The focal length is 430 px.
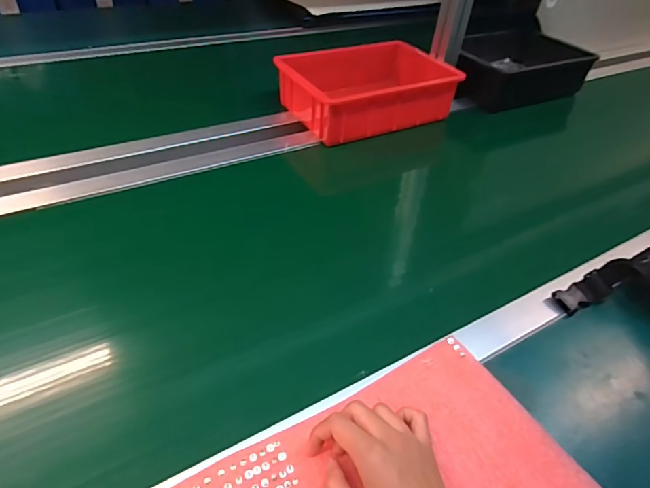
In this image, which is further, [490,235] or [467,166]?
[490,235]

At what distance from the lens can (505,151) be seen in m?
1.607

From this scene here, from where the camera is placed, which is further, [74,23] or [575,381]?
[74,23]

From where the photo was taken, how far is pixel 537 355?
44.2 cm

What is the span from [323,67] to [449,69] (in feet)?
0.767

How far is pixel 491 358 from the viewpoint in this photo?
0.438 m

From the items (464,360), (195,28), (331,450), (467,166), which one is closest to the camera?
(331,450)

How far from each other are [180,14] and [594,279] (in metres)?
2.473

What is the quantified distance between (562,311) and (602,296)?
0.059 meters

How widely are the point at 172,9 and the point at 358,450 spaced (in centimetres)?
254.5

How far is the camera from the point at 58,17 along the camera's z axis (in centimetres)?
202.4

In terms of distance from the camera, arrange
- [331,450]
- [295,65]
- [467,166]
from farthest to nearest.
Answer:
1. [467,166]
2. [295,65]
3. [331,450]

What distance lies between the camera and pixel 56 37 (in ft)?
6.771

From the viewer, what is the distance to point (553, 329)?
0.464 metres

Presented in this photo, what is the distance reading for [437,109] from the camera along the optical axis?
2.605 ft

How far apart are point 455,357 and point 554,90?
34.31 inches

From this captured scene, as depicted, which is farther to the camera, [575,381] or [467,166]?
[467,166]

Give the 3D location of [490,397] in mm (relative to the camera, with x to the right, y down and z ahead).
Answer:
(149, 137, 385)

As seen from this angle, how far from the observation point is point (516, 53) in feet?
3.428

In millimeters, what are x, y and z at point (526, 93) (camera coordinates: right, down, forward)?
(490, -366, 1043)

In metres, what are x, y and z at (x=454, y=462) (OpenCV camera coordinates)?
(0.104, 0.175, 0.344)

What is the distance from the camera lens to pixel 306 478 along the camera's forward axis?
32.7 cm

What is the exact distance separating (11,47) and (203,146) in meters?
1.983
